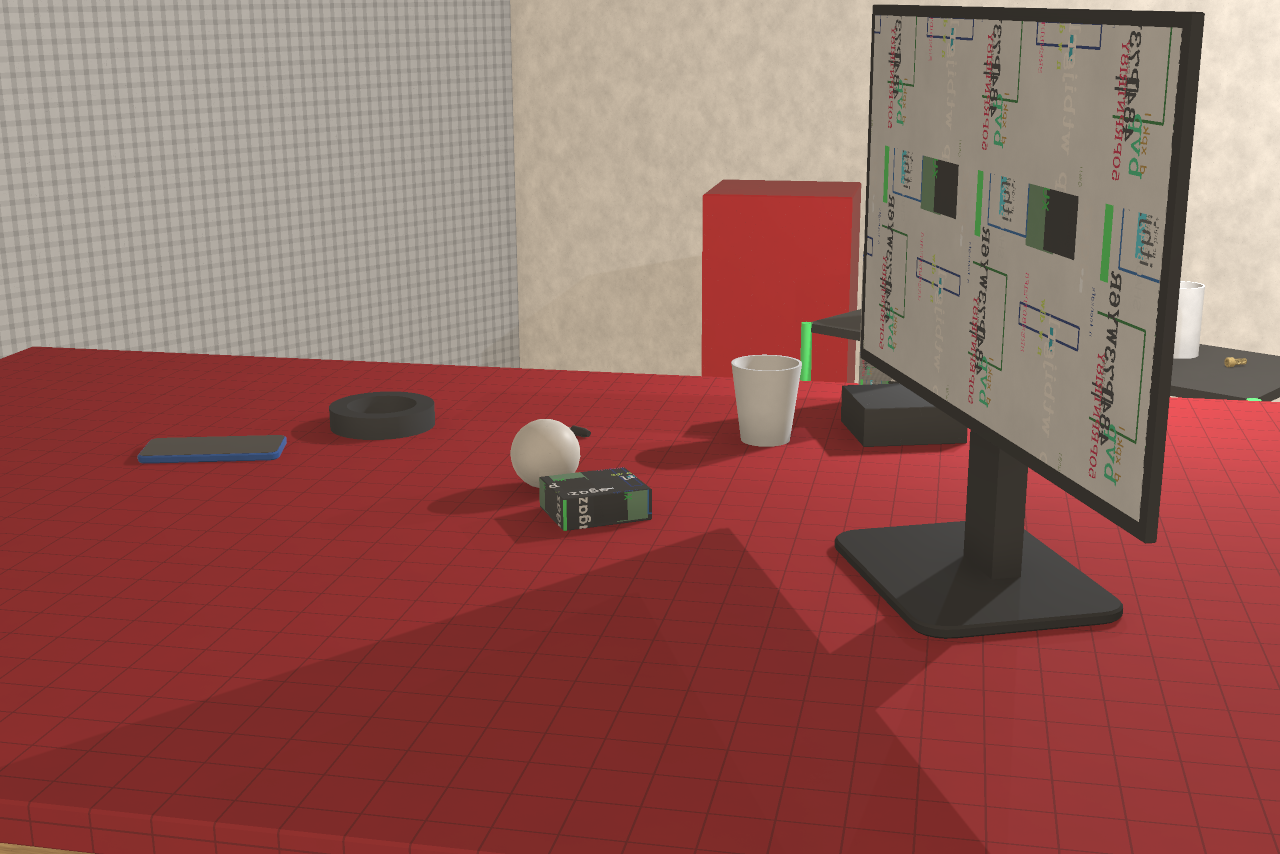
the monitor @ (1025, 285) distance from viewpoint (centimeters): 111
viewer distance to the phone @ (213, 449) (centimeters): 159
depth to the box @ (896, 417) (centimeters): 161
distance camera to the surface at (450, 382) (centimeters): 189
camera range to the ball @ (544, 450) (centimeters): 145
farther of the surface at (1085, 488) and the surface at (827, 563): surface at (827, 563)
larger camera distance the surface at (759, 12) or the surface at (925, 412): surface at (759, 12)
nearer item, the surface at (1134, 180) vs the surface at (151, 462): surface at (1134, 180)
